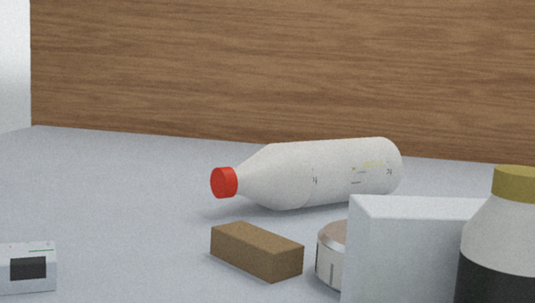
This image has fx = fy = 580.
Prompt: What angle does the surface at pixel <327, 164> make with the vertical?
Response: 29 deg.

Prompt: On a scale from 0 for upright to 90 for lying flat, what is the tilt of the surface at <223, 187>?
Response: 1 deg.

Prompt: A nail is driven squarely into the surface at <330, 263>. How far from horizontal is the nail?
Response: 0 deg.

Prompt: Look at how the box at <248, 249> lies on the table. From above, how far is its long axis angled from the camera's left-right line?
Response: 47 deg.

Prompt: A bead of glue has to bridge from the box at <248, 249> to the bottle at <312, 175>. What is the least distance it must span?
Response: 2.6 inches.

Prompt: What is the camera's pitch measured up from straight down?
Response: 79 deg.

